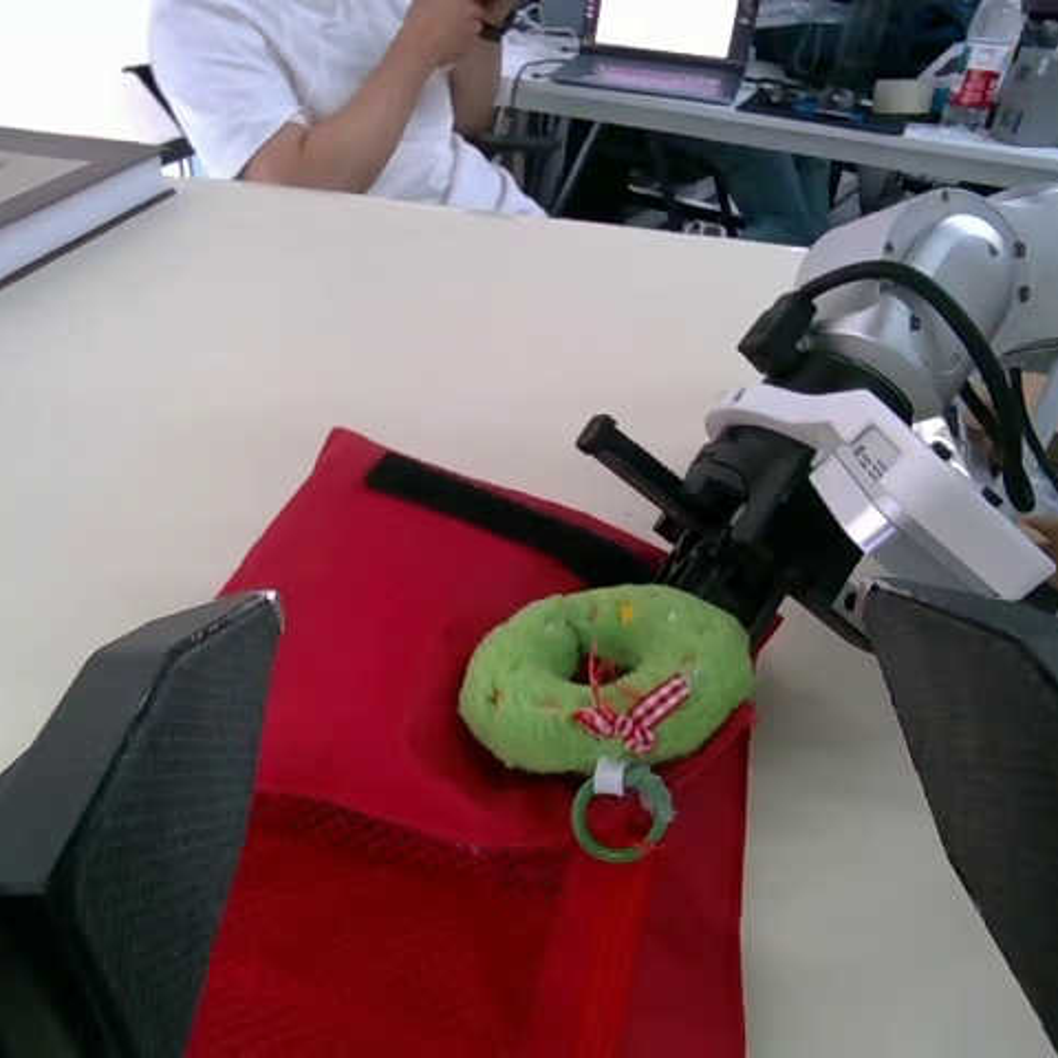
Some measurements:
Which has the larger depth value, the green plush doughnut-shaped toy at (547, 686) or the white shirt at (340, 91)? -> The white shirt.
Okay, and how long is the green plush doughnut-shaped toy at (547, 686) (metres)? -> 0.072 m.
